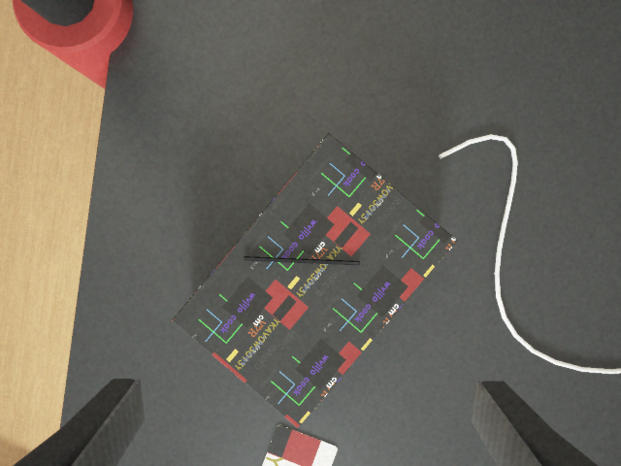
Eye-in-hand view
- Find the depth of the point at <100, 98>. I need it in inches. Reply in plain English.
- Looking through the camera, the point at <100, 98> is about 49.8 inches away.
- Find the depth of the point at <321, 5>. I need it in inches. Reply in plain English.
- Looking through the camera, the point at <321, 5> is about 11.9 inches away.
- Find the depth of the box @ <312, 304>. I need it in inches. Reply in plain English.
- Looking through the camera, the box @ <312, 304> is about 10.1 inches away.
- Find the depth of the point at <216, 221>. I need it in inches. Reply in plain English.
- Looking through the camera, the point at <216, 221> is about 12.0 inches away.
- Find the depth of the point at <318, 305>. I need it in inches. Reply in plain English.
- Looking through the camera, the point at <318, 305> is about 10.1 inches away.
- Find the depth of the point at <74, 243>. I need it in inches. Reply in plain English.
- Looking through the camera, the point at <74, 243> is about 49.9 inches away.
